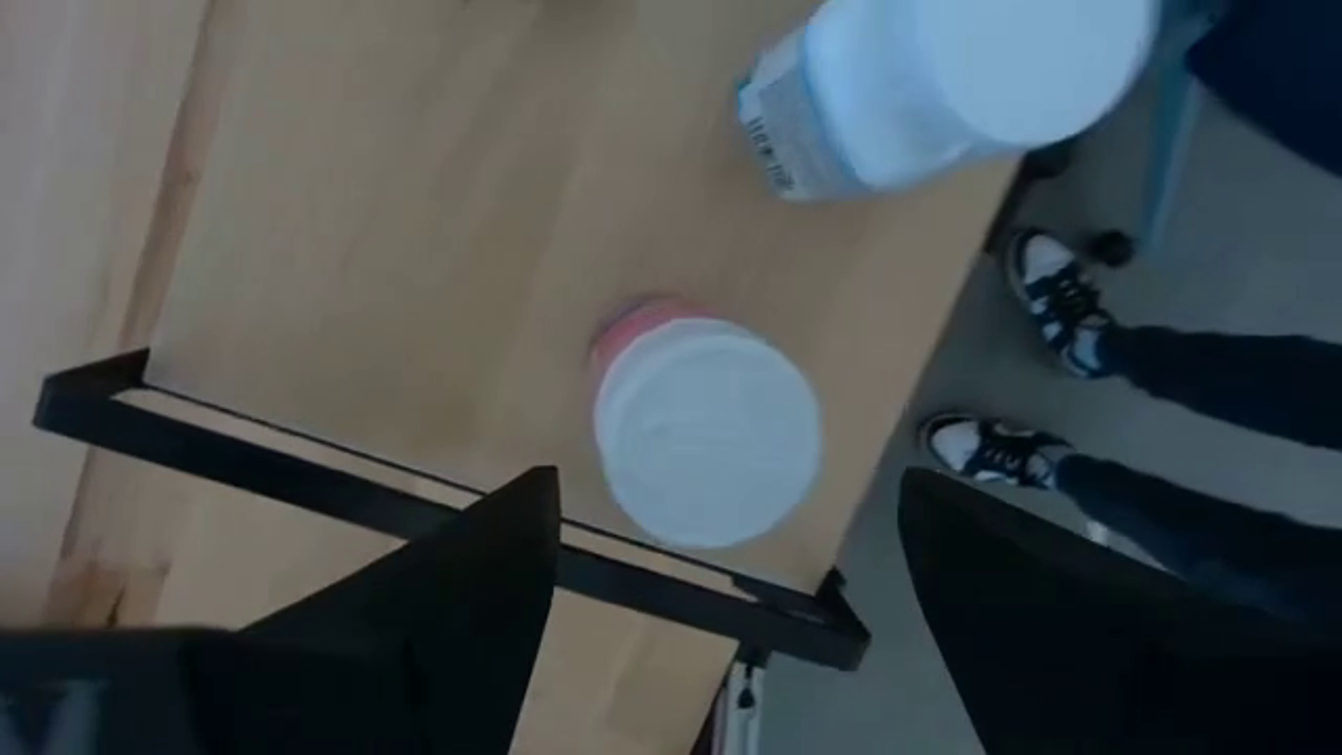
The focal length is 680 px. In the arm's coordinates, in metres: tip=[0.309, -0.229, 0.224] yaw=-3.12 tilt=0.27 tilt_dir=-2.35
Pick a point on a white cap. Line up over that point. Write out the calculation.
White cap: pixel (705, 399)
Spot straight below the gripper: (725, 487)
Offset right in the picture ≈ -0.004 m
Offset up in the picture ≈ 0.015 m
Picture right, in the arm's axes = (cos(yaw), sin(yaw)) = (cos(-3.12), sin(-3.12)) = (-1.000, -0.022)
Picture up, in the arm's axes = (-sin(yaw), cos(yaw)) = (0.022, -1.000)
Move = offset right * picture right + offset up * picture up = -0.004 * (-1.000, -0.022) + 0.015 * (0.022, -1.000) = (0.004, -0.015) m
Target = tip + move = (0.309, -0.229) + (0.004, -0.015) = (0.313, -0.244) m
Distance to move = sqrt(0.004^2 + (-0.015)^2) = 0.016 m
Lined up to begin with (within 0.02 m)? 0.016 < 0.02, so yes
